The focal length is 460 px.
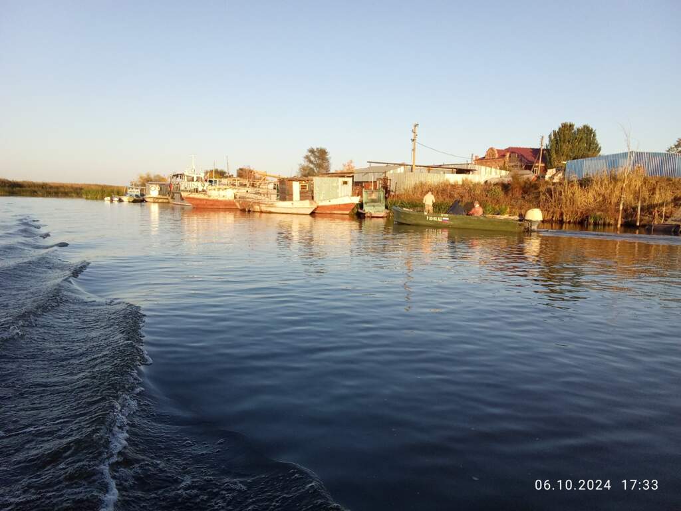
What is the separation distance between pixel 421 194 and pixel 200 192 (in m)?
26.4

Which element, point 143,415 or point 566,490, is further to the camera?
point 143,415

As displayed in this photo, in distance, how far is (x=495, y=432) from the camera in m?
4.30

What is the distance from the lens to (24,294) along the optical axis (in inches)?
358

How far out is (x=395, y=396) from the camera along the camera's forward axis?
16.5 feet

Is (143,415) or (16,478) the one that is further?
(143,415)

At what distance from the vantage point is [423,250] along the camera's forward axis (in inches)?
738

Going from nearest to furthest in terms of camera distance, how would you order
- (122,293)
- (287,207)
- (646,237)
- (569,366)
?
(569,366) → (122,293) → (646,237) → (287,207)

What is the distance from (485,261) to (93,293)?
12.0 metres

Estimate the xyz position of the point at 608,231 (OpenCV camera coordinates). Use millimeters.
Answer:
(17306, -1569, 29844)

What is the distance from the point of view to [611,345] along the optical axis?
704cm

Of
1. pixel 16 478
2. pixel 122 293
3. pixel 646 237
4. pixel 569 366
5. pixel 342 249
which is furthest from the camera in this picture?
pixel 646 237

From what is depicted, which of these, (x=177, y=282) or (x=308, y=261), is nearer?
(x=177, y=282)

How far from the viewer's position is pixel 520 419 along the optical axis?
457 cm

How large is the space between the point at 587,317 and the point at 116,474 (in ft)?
27.0

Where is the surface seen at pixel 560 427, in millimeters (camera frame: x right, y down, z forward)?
(2110, 1645, 4418)

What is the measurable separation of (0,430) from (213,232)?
2184 centimetres

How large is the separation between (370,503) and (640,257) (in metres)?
18.7

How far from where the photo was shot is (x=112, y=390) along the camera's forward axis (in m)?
4.85

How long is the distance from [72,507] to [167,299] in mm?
6698

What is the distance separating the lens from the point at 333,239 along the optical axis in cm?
2238

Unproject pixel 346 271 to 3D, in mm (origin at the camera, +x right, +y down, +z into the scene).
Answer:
(184, 456, 13461)

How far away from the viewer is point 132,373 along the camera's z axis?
211 inches
